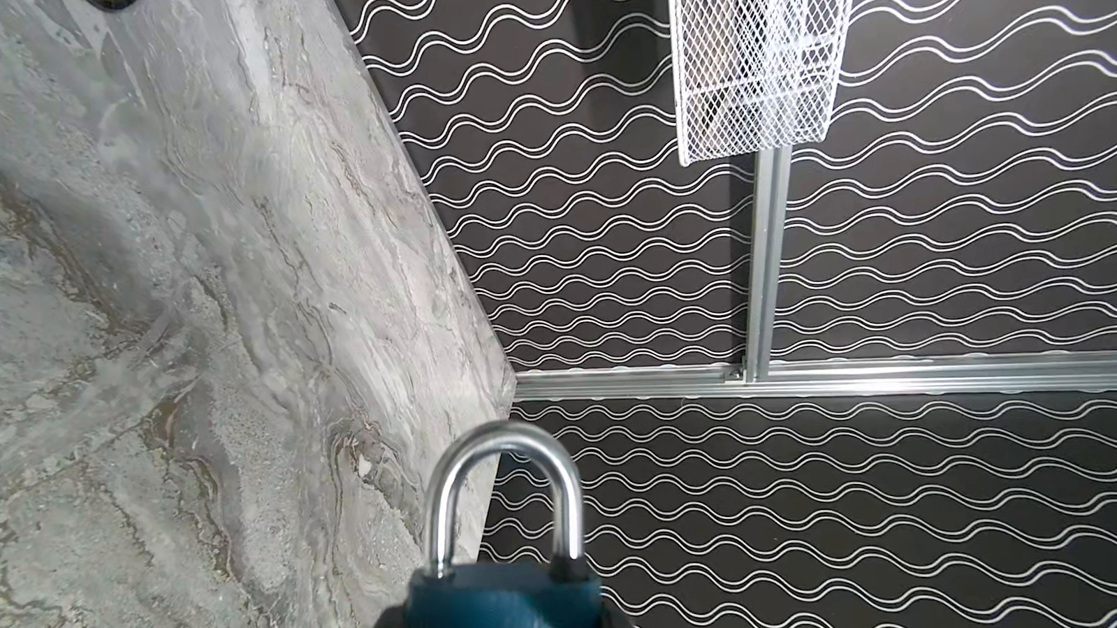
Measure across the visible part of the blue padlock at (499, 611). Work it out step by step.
Physical span ≈ 3.5 cm
Edges: (406, 614), (599, 609)
Span in pixels = √((599 - 406)² + (614 - 609)²) = 193 px
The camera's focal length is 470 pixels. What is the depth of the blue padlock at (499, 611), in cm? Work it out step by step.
Depth = focal length · physical span / span in pixels = 470 · 3.5 / 193 = 8.5 cm
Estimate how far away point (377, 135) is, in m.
0.50
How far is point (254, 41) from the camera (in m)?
0.36
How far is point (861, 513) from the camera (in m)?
0.59
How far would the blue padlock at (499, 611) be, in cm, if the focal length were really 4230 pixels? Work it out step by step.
Depth = focal length · physical span / span in pixels = 4230 · 3.5 / 193 = 76.7 cm
